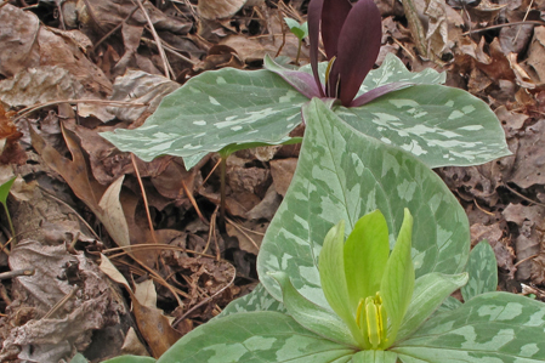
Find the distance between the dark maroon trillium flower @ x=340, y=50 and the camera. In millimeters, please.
about 308 millimetres

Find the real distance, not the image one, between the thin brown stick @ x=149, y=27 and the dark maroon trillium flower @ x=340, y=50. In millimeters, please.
about 185 millimetres

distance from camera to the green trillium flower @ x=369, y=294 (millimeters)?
about 218 millimetres

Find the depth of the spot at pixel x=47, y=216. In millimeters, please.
about 329 millimetres

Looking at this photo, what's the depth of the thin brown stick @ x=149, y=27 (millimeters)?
about 436 millimetres

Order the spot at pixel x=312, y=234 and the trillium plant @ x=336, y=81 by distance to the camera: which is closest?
the spot at pixel x=312, y=234

